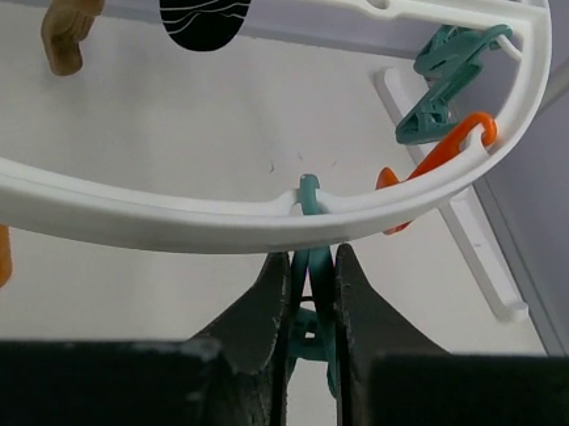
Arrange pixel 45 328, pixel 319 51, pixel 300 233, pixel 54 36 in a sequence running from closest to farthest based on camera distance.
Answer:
1. pixel 300 233
2. pixel 45 328
3. pixel 54 36
4. pixel 319 51

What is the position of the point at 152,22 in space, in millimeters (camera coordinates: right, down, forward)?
(-153, -222, 602)

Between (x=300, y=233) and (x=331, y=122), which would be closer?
(x=300, y=233)

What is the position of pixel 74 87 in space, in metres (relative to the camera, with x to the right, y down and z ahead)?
(-0.207, -0.124, 0.517)

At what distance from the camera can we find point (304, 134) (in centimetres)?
60.6

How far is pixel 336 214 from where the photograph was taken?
0.393 feet

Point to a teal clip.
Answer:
(313,321)

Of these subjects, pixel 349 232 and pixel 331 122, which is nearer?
pixel 349 232

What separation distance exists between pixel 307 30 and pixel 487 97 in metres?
0.292

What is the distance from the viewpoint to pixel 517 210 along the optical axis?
28.38 inches

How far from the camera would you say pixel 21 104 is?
1.594 ft

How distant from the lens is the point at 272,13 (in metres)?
0.663

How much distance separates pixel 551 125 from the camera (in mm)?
677

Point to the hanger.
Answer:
(231, 220)

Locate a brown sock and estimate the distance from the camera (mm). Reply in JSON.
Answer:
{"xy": [70, 20], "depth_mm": 424}

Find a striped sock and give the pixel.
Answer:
[207, 13]

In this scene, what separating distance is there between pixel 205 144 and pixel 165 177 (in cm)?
6.1

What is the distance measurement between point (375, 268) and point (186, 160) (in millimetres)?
227

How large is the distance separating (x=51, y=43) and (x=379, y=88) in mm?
408

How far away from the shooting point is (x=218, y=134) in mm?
557

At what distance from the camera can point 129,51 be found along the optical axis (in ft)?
1.850
